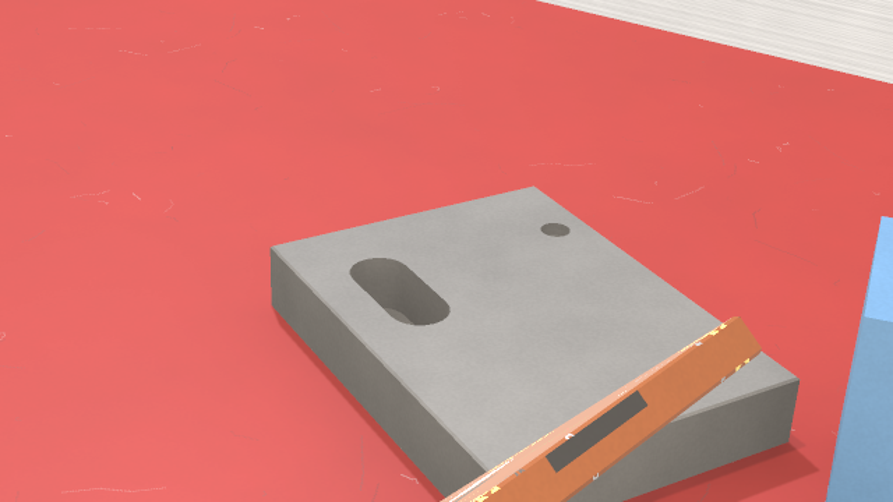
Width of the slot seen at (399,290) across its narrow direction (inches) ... 0.6
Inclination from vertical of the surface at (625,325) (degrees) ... 90
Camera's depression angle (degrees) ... 29
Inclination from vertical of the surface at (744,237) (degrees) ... 90
